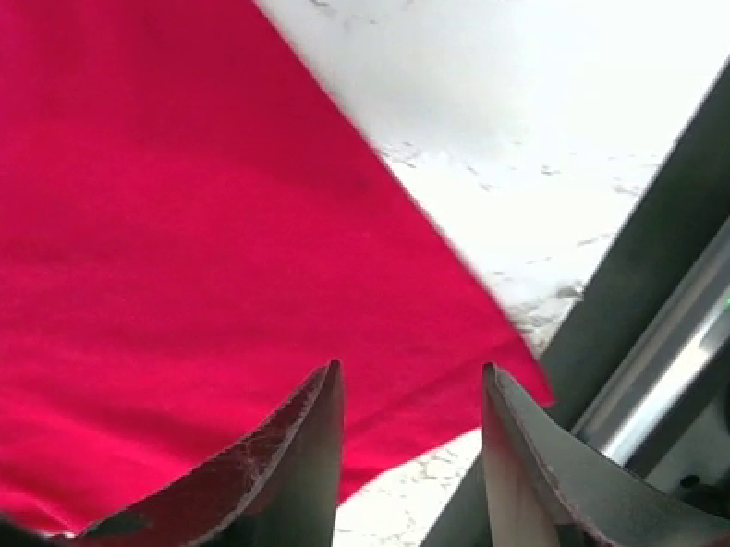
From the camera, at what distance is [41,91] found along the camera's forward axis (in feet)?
0.542

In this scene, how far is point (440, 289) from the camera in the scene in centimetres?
19.4

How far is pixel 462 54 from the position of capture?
16.0cm

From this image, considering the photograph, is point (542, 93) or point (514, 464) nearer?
point (514, 464)

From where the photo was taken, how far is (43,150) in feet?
0.569

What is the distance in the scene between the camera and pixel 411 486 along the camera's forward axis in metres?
0.239

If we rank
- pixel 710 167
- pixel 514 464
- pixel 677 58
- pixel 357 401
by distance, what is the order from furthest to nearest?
pixel 357 401 > pixel 710 167 > pixel 677 58 > pixel 514 464

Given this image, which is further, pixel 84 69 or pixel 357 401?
pixel 357 401

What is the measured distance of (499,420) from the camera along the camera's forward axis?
114 mm

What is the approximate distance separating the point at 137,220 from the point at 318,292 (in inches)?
1.93

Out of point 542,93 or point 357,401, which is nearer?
point 542,93

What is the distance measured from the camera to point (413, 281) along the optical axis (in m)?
0.193

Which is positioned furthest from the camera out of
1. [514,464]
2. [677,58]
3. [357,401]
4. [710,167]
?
[357,401]

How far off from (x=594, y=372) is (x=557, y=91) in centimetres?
10.5

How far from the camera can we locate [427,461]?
0.232m

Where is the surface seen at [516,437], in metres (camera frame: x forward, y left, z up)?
(0.102, -0.022, -0.023)

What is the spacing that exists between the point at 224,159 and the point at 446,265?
6.2cm

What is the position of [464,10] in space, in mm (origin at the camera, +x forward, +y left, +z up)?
(155, -22, 57)

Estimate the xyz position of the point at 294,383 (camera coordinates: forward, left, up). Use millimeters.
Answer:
(213, 20, -32)

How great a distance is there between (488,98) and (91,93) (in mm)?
89

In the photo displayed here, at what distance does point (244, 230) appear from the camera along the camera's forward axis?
0.606ft
